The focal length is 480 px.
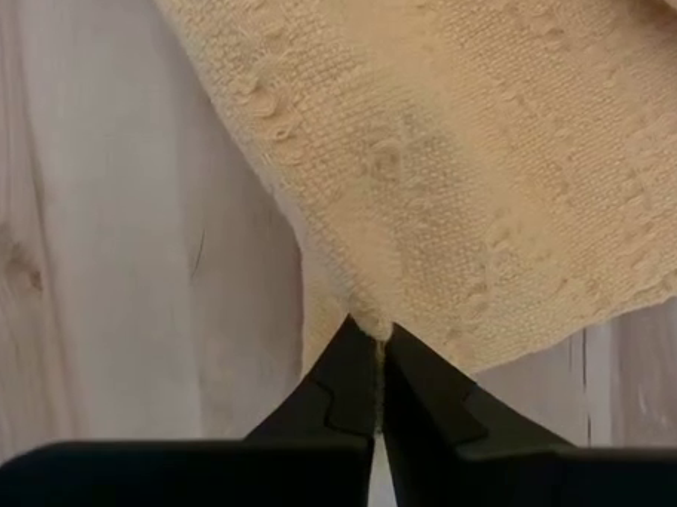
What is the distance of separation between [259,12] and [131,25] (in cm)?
4.2

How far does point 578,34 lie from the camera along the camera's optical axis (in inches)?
5.55

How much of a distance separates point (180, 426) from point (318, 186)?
8.7 centimetres

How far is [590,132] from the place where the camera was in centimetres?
14.3

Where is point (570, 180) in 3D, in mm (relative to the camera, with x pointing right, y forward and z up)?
(69, 143, 22)

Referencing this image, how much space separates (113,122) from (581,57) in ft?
0.45

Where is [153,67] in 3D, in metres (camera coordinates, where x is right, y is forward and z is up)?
(-0.053, 0.138, 0.054)

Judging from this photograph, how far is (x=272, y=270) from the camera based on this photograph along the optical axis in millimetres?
146

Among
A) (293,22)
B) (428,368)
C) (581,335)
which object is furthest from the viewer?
(581,335)

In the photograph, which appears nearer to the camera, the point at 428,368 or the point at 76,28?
the point at 428,368

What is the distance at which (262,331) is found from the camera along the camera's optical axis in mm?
148

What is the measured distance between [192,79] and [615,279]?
14.0 cm

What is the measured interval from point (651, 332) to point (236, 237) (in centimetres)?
13.6

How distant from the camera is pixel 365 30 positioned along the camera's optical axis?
12.9 centimetres

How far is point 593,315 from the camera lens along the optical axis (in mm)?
147

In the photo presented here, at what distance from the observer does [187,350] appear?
0.15 metres

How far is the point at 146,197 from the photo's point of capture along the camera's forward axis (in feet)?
0.46

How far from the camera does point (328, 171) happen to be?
12.6cm

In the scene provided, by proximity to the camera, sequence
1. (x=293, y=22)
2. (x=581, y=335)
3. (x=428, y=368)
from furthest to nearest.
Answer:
(x=581, y=335) > (x=293, y=22) > (x=428, y=368)

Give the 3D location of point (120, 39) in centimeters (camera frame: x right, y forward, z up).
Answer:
(-6.3, 13.7, 6.2)

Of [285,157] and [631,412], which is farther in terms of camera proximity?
[631,412]

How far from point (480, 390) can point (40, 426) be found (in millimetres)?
139

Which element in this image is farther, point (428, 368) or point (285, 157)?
point (285, 157)
